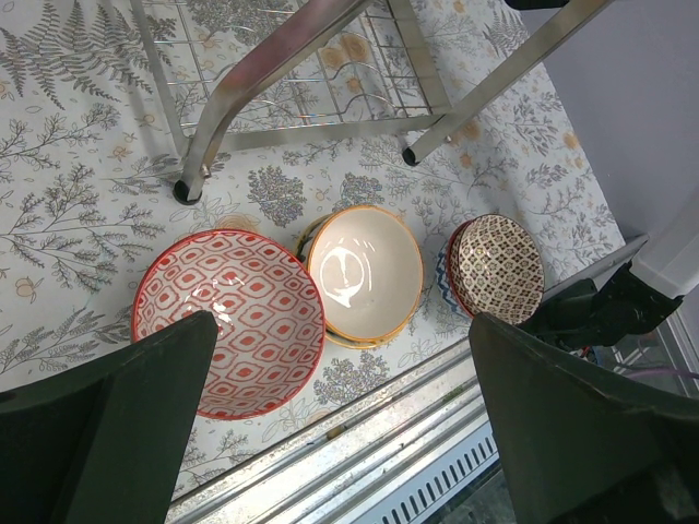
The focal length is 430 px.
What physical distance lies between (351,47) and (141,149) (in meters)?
0.28

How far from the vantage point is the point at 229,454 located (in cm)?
33.7

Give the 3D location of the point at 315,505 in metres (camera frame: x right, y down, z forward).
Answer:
(-0.031, 0.202, 0.357)

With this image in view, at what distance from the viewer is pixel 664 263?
1.336 ft

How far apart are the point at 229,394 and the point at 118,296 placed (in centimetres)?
12.9

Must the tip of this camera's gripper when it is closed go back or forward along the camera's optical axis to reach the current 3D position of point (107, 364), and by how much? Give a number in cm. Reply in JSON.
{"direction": "back", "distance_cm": 5.4}

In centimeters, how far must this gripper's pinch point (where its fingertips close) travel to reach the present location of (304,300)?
15.2

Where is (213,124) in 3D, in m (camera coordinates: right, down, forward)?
(-0.088, -0.091, 0.269)

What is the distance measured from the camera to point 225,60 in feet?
1.39

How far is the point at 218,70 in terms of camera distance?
0.42 metres

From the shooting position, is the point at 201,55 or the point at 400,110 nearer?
the point at 201,55

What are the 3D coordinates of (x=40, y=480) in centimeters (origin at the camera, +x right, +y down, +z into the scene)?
(-4.9, 3.4, 6.6)

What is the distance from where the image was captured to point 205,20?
42.5 cm

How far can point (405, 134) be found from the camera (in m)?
0.52

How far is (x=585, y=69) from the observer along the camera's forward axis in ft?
2.33

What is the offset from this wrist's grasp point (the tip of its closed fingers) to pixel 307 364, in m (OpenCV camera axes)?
(-0.025, 0.045, 0.130)

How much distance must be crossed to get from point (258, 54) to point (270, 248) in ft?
0.39

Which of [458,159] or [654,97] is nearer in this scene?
[458,159]

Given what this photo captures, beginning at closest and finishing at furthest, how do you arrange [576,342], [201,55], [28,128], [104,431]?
[104,431] → [28,128] → [201,55] → [576,342]

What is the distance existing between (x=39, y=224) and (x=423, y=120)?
35.3 centimetres

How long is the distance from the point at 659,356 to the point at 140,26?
0.83 m

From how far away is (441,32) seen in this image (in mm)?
600

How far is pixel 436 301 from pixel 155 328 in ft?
0.98

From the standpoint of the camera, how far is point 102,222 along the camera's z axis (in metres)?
0.34

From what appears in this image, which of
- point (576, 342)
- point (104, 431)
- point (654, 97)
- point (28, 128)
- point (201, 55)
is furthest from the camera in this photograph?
point (654, 97)

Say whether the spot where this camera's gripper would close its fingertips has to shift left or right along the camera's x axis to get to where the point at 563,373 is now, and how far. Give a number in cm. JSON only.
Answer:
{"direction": "right", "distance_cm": 4.9}

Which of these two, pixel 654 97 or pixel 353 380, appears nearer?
pixel 353 380
